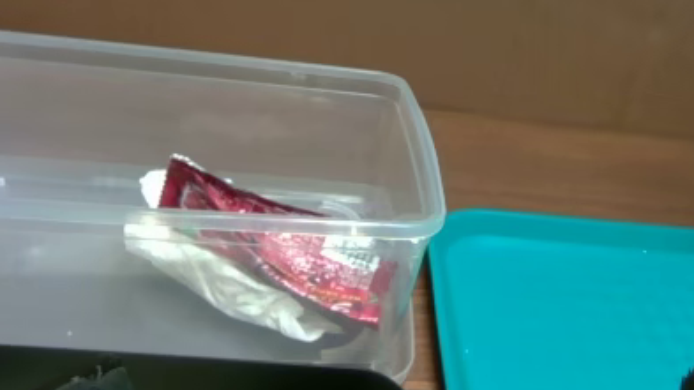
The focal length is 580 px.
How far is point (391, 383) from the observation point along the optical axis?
24.8 cm

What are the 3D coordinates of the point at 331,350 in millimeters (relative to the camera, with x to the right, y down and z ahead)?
(-7, 75, 282)

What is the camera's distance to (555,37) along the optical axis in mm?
574

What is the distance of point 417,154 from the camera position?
0.30m

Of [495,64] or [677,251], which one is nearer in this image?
[677,251]

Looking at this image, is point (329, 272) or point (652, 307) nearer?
point (329, 272)

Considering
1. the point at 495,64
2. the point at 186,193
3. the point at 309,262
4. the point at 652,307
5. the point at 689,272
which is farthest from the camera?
the point at 495,64

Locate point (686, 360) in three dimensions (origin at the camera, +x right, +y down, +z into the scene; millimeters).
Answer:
(207, 102, 330)

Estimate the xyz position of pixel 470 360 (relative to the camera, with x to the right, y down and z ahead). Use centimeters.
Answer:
(7.0, 9.4, 32.0)

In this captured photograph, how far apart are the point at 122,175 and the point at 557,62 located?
43.3 centimetres

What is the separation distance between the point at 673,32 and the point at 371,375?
0.52 m

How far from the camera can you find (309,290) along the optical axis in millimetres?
264

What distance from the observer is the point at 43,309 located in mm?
261

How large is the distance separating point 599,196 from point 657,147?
0.17 m

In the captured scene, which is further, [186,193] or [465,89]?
[465,89]

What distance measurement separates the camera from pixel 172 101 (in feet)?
1.30

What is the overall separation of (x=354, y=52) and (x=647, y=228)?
0.33 meters

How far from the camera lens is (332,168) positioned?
424 mm

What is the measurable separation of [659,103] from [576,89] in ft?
0.33

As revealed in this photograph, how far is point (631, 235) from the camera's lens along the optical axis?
0.42 m

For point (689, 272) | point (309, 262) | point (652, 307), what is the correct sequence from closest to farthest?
point (309, 262) < point (652, 307) < point (689, 272)

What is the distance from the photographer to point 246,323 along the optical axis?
0.29m

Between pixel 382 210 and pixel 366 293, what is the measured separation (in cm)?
13.6
